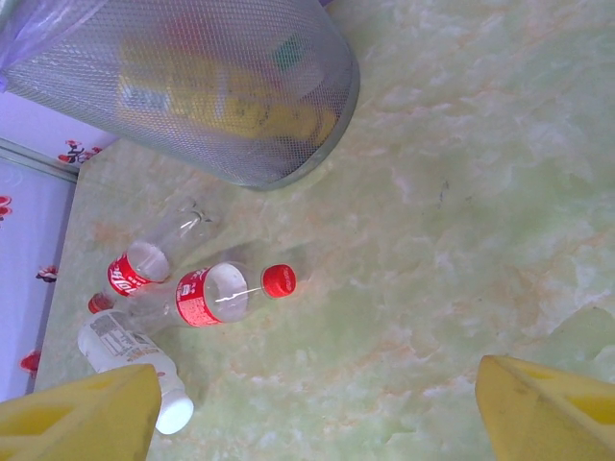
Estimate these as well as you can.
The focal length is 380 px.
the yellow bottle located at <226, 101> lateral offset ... Left by 0.068 m.
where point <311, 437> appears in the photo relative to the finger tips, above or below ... Below.
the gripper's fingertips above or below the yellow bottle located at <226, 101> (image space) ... Below.
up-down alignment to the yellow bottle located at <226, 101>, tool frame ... Up by 0.042 m.
